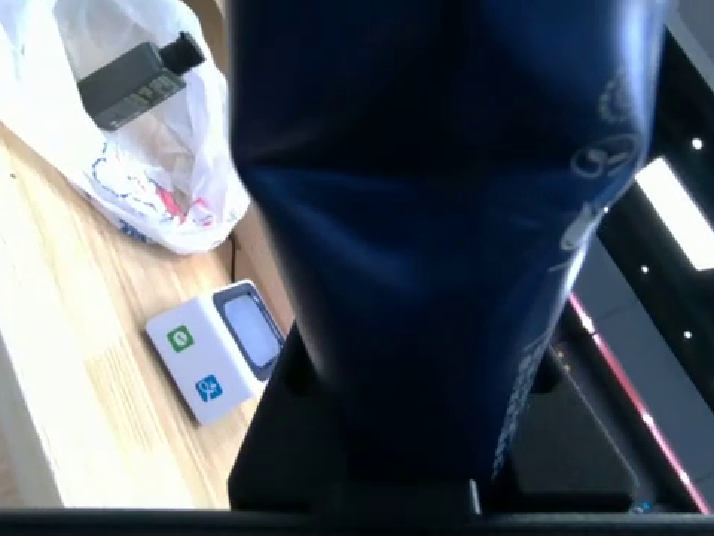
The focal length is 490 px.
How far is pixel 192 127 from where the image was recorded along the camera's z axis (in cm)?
59.6

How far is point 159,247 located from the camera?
0.490 meters

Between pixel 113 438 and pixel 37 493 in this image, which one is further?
pixel 113 438

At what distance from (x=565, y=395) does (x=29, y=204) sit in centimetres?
38.3

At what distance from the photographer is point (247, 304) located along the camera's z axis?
44.7cm

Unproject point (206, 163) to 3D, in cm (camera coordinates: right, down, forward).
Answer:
(-18.6, -13.0, 60.7)

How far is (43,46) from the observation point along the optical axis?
395 mm

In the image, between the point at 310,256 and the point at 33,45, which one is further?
the point at 33,45

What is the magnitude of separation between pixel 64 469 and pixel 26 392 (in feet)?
0.153

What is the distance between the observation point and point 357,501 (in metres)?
0.063

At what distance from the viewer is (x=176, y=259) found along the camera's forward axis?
19.97 inches

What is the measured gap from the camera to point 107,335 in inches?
13.77

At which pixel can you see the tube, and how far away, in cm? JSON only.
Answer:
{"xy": [445, 194], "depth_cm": 4.7}

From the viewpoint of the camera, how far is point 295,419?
76 millimetres

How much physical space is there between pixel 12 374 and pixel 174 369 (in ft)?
0.413

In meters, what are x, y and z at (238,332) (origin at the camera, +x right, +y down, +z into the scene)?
(-0.098, 0.054, 0.406)

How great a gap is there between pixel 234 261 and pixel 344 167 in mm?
646

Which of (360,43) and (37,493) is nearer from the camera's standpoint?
(360,43)
